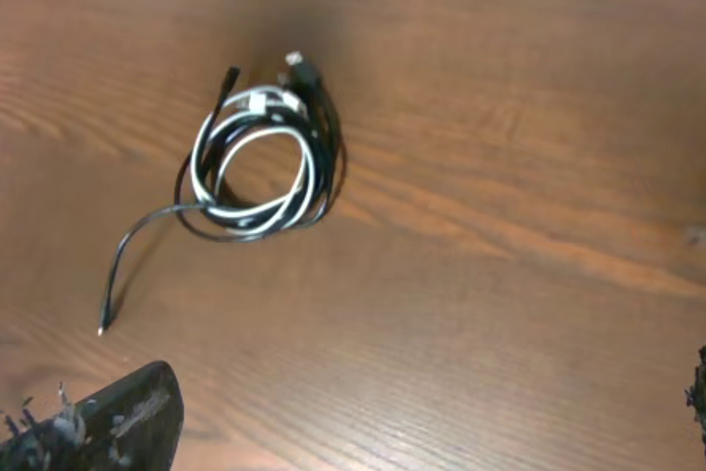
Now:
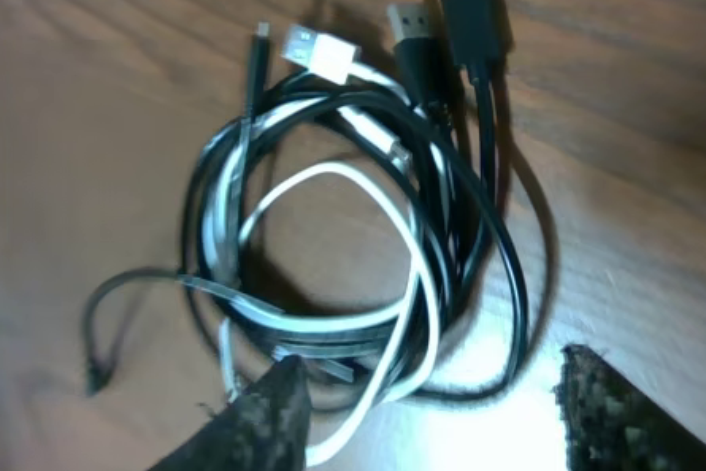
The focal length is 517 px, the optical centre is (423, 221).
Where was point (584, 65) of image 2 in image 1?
[398, 166]
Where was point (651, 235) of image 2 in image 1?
[423, 225]
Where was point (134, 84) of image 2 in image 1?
[169, 177]
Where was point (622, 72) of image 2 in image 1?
[411, 168]
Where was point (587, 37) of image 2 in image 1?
[399, 156]
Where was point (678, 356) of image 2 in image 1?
[433, 269]
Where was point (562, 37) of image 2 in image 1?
[390, 156]
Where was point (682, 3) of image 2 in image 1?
[430, 146]
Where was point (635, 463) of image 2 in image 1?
on the gripper
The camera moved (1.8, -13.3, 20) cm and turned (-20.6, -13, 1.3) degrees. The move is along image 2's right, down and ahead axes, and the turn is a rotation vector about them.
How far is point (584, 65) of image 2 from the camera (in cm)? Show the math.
In image 1: (398, 166)
Lens distortion: small
With the camera's turn undone = (398, 166) rotated by (20.6, 13, -1.3) degrees = (518, -43)
Shift in y = -43 - 65 = -108 px
Pixels from centre = -43 - 221 = -264 px
Depth = (focal length × move down - pixels from centre × move ahead) / shift = (517 × (-13.3) - (-264) × 20) / (-108) = (-6876.1 - (-5280)) / (-108) = -1596.1 / (-108) = 14.8 cm
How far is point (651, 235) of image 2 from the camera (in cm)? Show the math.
In image 1: (423, 225)
Lens distortion: small
With the camera's turn undone = (423, 225) rotated by (20.6, 13, -1.3) degrees = (546, 26)
Shift in y = 26 - 235 = -209 px
Pixels from centre = 26 - 221 = -195 px
Depth = (focal length × move down - pixels from centre × move ahead) / shift = (517 × (-13.3) - (-195) × 20) / (-209) = (-6876.1 - (-3900)) / (-209) = -2976.1 / (-209) = 14.2 cm
